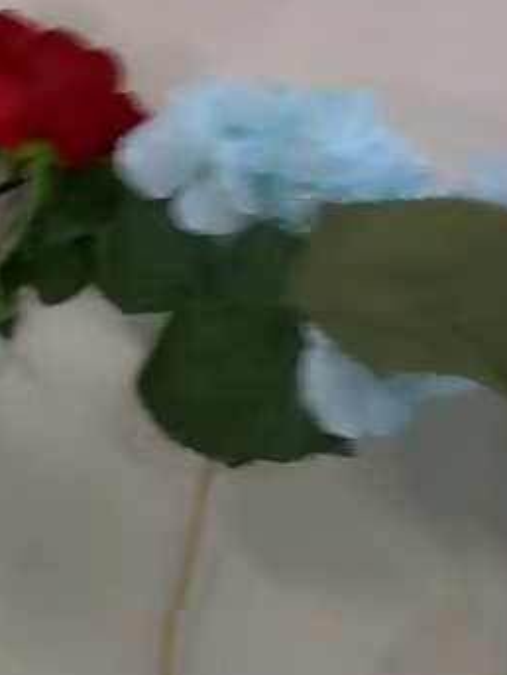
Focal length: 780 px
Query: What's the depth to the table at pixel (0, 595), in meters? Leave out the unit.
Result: 0.389
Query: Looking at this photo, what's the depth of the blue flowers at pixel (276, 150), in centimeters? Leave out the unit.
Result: 29.8
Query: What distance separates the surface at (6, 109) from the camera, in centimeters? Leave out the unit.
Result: 36.9
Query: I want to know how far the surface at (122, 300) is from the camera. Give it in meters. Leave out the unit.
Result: 0.357
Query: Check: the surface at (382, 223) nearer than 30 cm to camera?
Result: yes
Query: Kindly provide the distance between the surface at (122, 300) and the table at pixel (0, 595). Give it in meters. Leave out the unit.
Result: 0.169
